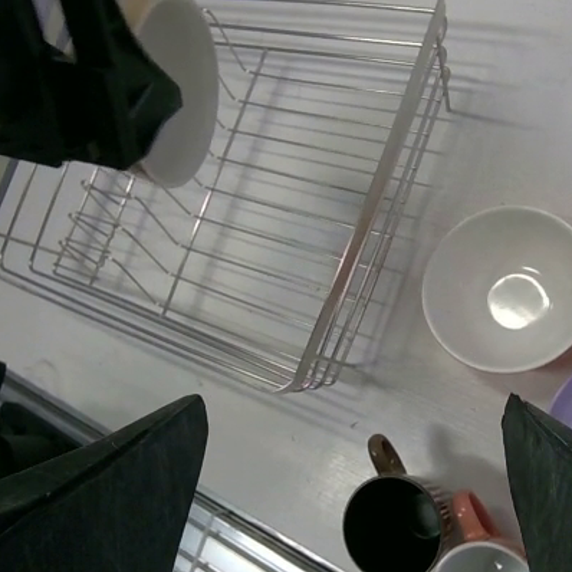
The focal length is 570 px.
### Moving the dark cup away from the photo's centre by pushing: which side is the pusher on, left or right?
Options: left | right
left

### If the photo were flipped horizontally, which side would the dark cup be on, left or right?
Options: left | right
left

